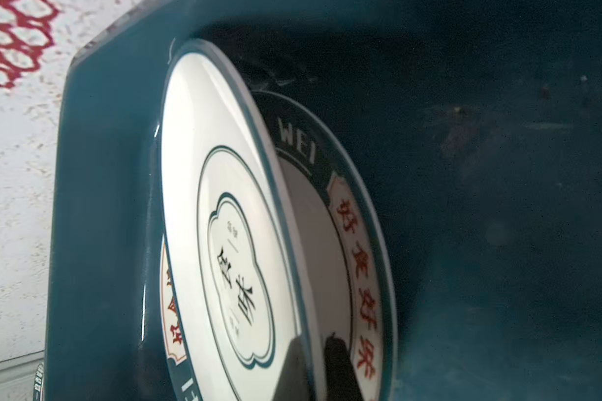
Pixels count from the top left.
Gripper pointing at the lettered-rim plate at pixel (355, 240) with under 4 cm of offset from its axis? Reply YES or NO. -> YES
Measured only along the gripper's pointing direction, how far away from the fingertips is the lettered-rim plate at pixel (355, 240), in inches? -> 1.2 in
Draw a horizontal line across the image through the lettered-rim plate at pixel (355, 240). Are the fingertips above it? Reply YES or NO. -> NO
